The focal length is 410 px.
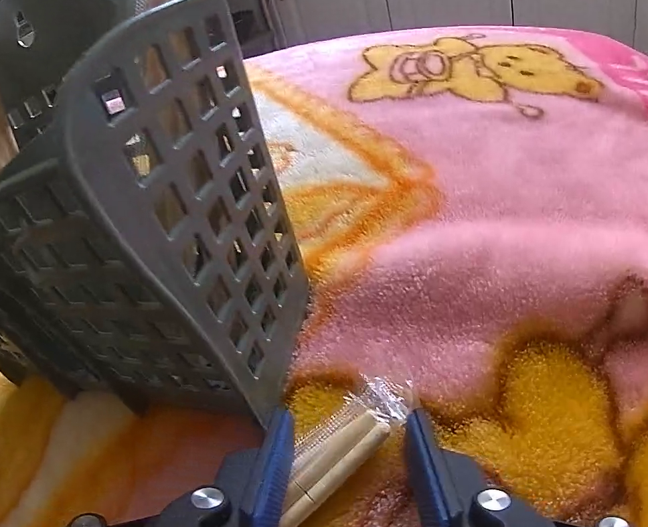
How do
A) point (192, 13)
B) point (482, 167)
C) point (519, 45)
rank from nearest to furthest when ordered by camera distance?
point (192, 13)
point (482, 167)
point (519, 45)

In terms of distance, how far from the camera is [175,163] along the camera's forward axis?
3.32 inches

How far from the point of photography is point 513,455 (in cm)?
10.2

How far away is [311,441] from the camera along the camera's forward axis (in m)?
0.117

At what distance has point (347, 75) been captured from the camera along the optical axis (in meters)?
0.340

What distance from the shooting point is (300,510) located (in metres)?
0.100

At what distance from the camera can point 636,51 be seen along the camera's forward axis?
30.9cm

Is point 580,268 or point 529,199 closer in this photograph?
point 580,268

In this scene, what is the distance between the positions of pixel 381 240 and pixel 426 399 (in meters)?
0.074

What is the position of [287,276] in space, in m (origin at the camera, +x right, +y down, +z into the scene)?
(-0.013, 0.004, 0.146)

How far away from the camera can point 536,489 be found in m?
0.093

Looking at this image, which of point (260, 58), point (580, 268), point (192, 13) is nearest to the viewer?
point (192, 13)

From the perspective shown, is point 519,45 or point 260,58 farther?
point 260,58

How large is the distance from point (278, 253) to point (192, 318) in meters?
0.053

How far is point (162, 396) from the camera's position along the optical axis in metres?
0.137

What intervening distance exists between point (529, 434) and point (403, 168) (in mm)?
151

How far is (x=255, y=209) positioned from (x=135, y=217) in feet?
0.172

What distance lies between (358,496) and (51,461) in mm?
139

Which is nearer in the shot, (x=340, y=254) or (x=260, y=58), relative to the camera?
(x=340, y=254)

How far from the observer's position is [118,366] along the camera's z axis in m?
0.125

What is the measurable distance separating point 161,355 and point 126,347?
12 millimetres

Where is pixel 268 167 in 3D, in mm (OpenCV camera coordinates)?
(-18, -31, 130)

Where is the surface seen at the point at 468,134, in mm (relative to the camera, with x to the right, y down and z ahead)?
(84, -79, 227)
